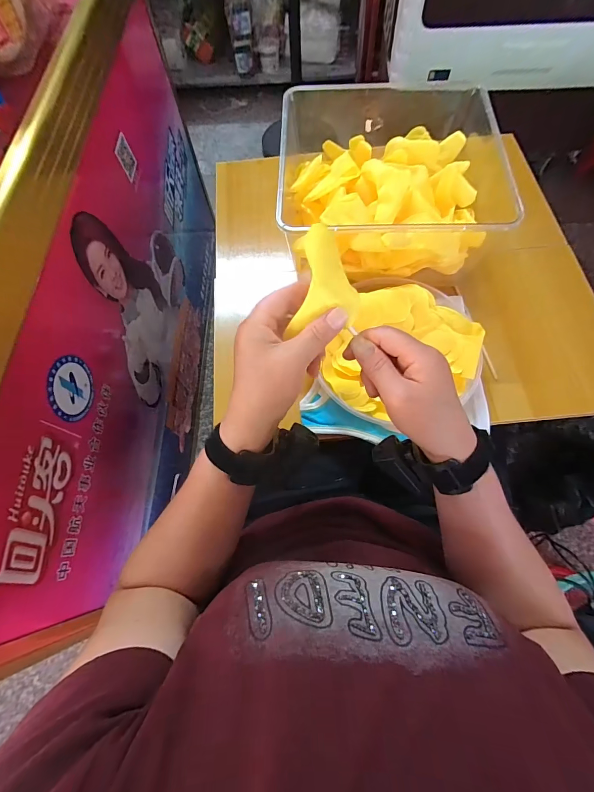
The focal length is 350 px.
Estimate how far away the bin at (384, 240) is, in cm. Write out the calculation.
Edges: (275, 206), (523, 206)
True size ≈ 39.3 cm
Size in the image = 523 - 275 = 248 px
Depth = focal length · true size / size in the image = 350 · 39.3 / 248 = 55.5 cm
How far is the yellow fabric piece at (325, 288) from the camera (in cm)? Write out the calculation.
Edges: (322, 224), (285, 339)
True size ≈ 10.0 cm
Size in the image = √((322 - 285)² + (339 - 224)²) = 121 px
Depth = focal length · true size / size in the image = 350 · 10.0 / 121 = 28.9 cm
